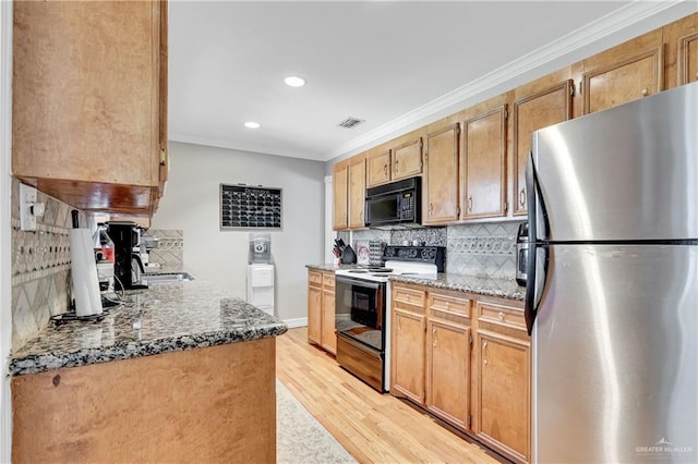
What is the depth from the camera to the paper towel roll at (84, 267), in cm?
114.0
